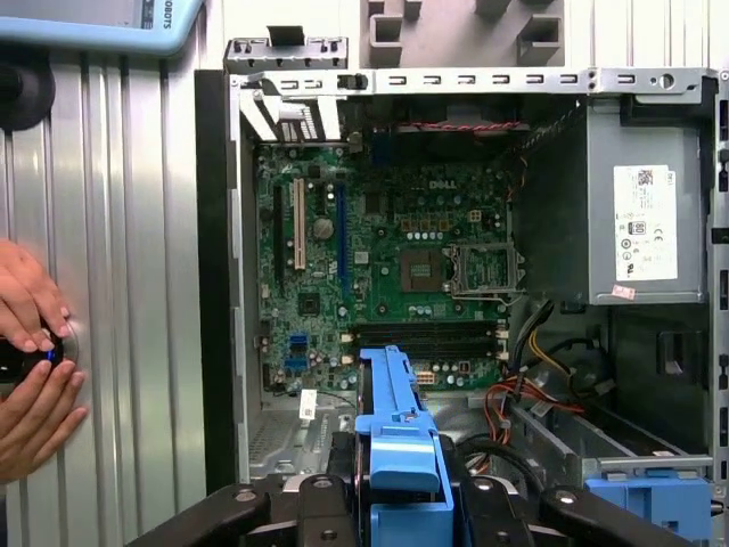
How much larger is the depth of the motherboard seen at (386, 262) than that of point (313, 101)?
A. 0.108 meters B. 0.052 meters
A
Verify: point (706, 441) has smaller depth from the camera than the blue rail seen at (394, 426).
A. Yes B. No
B
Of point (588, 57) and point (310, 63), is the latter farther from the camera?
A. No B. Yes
A
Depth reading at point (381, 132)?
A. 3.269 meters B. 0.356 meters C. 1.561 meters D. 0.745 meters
B
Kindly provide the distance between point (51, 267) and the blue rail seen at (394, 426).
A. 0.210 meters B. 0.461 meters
B
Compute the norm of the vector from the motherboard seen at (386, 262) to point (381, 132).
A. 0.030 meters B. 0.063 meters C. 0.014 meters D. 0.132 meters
D
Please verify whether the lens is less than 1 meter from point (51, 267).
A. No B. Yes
B
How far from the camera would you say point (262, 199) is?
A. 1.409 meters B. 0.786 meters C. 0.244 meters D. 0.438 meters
D
